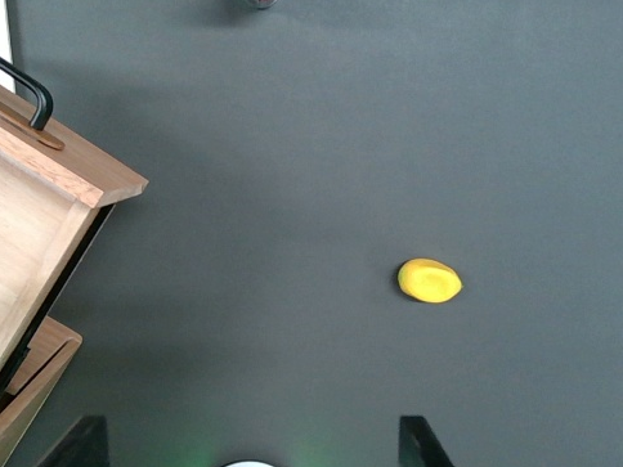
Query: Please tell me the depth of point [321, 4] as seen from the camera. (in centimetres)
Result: I'd say 62 cm.
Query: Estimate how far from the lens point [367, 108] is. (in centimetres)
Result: Somewhere near 65 cm.
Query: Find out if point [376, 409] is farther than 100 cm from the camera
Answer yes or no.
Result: no
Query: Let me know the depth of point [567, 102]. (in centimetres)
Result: 67 cm from the camera.
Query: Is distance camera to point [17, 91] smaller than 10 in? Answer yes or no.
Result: no
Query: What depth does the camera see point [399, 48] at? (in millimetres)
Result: It's about 638 mm away.
